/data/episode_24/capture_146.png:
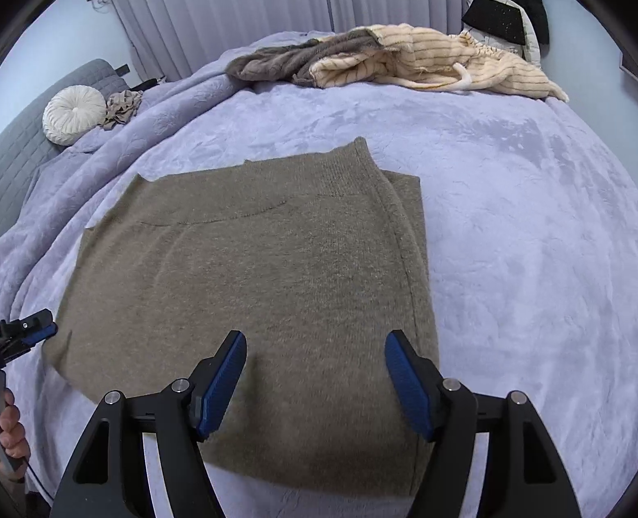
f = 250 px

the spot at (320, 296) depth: 16cm
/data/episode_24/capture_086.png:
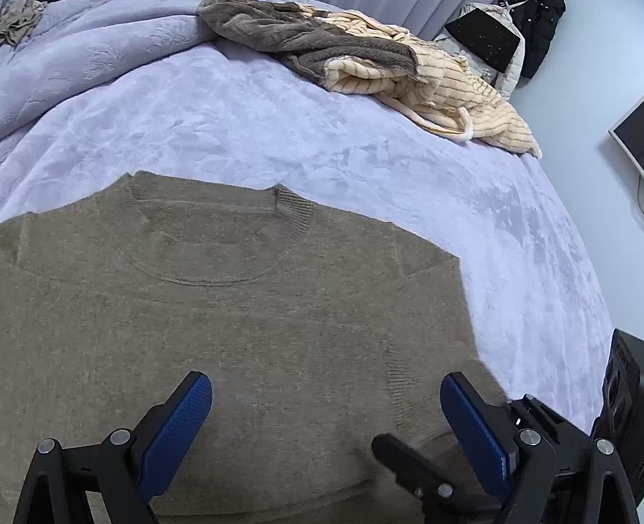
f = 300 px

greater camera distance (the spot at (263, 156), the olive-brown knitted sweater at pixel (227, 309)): the spot at (263, 156)
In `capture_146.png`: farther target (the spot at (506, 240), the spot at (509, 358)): the spot at (506, 240)
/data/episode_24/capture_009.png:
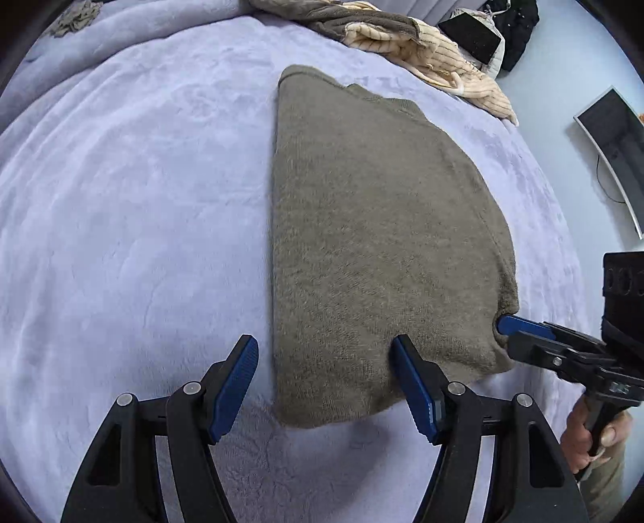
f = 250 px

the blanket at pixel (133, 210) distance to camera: 12cm
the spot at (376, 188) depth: 15cm
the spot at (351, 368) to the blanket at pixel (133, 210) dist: 16cm
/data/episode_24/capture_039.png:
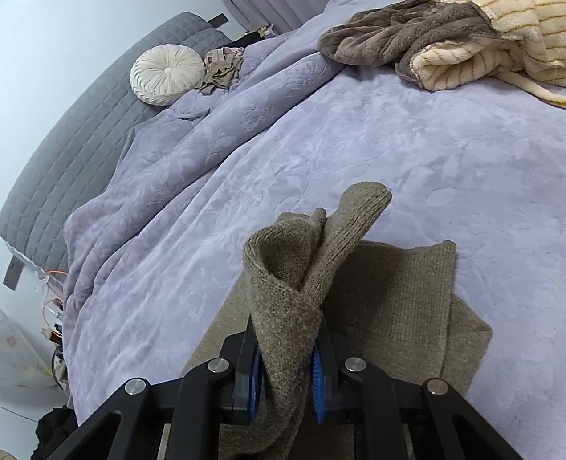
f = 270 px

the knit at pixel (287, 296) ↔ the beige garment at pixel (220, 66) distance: 122cm
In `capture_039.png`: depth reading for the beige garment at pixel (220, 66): 103cm
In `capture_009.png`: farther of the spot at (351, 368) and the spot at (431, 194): the spot at (431, 194)
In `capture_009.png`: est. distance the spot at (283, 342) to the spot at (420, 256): 9cm
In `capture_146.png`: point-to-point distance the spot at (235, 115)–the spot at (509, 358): 49cm
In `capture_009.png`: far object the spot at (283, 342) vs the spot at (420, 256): the spot at (420, 256)
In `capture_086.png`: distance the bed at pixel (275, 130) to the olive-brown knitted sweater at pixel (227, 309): 21cm
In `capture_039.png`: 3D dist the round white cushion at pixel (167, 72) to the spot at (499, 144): 134cm
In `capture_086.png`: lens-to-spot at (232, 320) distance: 19cm
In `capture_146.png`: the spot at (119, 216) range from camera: 27cm
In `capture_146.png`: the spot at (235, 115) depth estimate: 38cm
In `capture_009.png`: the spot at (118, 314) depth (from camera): 10cm
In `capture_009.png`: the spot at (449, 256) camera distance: 15cm
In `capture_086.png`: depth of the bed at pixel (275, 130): 30cm
